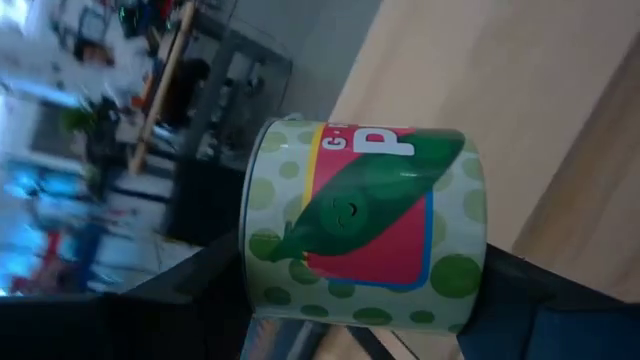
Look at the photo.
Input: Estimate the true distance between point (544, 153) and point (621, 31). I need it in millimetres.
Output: Straight line: 63 mm.
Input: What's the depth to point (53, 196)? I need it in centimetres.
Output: Looks like 261.0 cm.
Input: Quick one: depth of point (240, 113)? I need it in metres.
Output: About 2.983 m from the camera.
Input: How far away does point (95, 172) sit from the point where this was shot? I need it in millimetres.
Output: 2603 mm or so.
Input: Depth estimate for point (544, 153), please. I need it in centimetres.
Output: I'd say 16.2 cm.
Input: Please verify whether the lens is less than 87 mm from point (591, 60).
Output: Nope.
